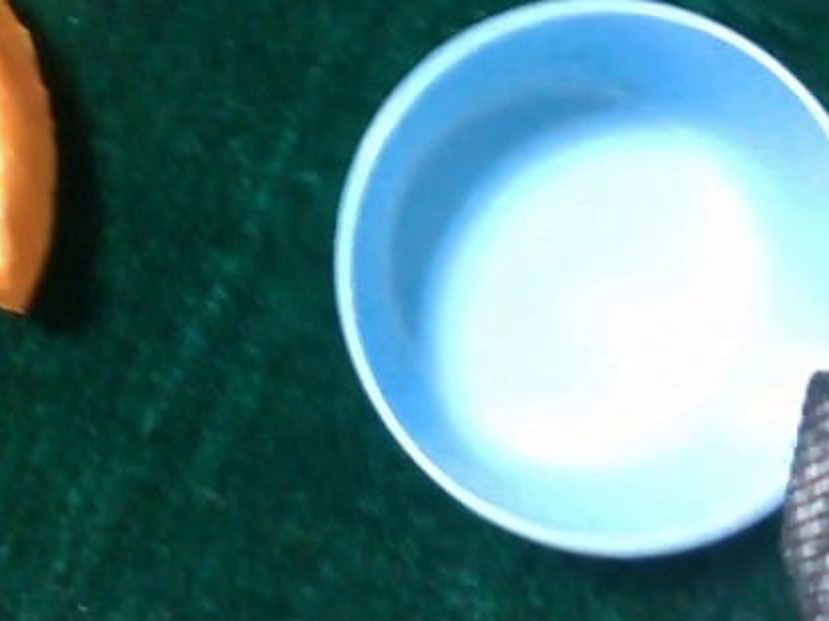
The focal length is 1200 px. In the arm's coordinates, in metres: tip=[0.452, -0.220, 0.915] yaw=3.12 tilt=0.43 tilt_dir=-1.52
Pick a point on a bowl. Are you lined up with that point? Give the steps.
Bowl: at (352, 260)
Where the gripper would land: (325, 317)
Gap right in the image ≈ 0.006 m
Gap up in the image ≈ 0.017 m
Image right, in the arm's axes = (cos(yaw), sin(yaw)) = (cos(3.12), sin(3.12)) = (-1.000, 0.022)
Image up, in the arm's axes = (-sin(yaw), cos(yaw)) = (-0.022, -1.000)
Move = gap right × image right + gap up × image up = 0.006 × (-1.000, 0.022) + 0.017 × (-0.022, -1.000) = (-0.006, -0.017) m
Target = tip + move = (0.452, -0.220) + (-0.006, -0.017) = (0.446, -0.237) m
Distance to move = √((-0.006)² + (-0.017)²) = 0.018 m
Lined up (within 0.02 m)? 0.018 < 0.02, so yes
